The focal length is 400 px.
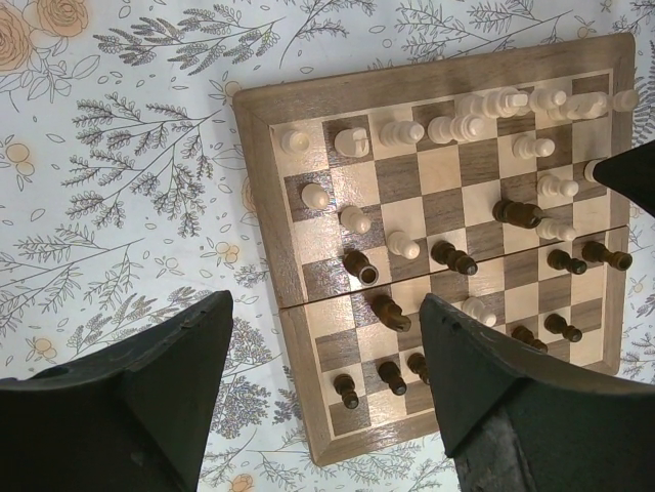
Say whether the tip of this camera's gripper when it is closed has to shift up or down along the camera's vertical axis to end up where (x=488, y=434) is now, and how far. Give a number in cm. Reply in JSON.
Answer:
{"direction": "down", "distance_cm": 2.0}

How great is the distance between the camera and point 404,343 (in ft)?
1.007

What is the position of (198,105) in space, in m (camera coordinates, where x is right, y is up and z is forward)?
(-0.086, 0.094, 0.259)

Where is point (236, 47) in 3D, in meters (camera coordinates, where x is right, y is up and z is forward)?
(-0.059, 0.130, 0.255)

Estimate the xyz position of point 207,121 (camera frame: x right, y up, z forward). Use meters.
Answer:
(-0.081, 0.085, 0.263)

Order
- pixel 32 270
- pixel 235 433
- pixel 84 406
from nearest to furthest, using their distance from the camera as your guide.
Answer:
1. pixel 84 406
2. pixel 32 270
3. pixel 235 433

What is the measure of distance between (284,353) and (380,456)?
0.143 metres

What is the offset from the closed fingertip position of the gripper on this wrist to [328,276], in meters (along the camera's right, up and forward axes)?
(0.001, 0.001, 0.130)

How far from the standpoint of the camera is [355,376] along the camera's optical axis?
305 mm

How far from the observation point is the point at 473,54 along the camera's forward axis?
0.288 meters

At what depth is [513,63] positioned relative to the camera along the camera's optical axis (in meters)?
0.270

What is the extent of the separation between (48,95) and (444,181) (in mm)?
260

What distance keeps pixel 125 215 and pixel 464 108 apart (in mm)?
237

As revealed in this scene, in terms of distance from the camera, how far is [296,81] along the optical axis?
26.7cm

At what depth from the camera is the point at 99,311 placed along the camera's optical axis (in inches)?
11.00

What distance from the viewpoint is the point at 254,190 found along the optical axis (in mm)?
255

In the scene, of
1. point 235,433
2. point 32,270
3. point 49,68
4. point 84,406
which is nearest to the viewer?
point 84,406

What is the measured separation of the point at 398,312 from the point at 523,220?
103 millimetres

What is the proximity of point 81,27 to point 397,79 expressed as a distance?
195mm

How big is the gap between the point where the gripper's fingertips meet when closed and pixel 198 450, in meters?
0.063

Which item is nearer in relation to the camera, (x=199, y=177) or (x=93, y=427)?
(x=93, y=427)

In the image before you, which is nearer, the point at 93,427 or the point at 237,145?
the point at 93,427

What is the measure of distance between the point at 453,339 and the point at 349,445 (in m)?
0.252

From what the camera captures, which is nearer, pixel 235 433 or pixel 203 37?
pixel 203 37

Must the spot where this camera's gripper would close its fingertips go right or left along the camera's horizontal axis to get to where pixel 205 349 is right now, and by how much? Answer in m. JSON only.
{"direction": "left", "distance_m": 0.035}

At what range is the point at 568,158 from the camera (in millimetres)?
296

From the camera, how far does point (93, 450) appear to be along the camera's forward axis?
6.3 cm
